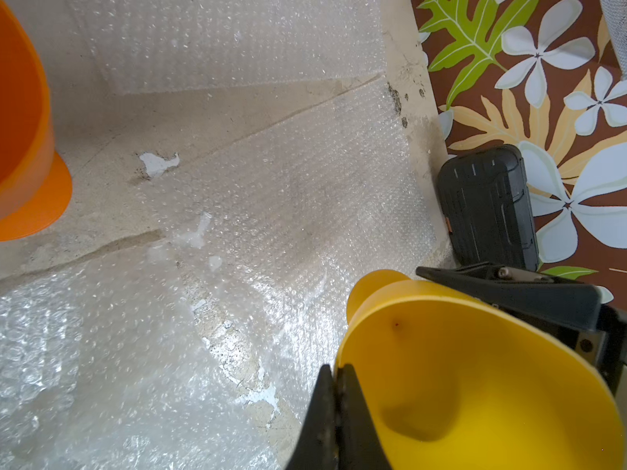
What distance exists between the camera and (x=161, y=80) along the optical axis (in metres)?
0.250

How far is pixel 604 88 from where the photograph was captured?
1.281ft

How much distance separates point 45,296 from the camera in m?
0.205

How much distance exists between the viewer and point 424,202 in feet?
1.667

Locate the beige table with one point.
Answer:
(95,122)

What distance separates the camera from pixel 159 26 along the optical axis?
0.251m

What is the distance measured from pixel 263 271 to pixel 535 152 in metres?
0.574

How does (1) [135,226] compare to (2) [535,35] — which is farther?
(2) [535,35]

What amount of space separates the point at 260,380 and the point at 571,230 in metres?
0.639

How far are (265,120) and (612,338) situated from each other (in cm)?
32.9

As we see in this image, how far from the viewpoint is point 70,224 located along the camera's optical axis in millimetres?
214

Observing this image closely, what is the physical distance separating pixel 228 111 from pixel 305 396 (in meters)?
0.322

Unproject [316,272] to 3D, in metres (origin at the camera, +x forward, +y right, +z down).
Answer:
(0.345, 0.005, 0.046)

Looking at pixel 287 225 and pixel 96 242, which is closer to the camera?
pixel 96 242

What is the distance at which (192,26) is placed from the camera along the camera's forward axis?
0.877 ft

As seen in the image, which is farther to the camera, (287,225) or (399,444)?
(287,225)

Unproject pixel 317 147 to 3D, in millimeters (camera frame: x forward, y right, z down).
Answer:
(352, 6, -110)

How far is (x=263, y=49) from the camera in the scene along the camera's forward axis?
1.019 feet
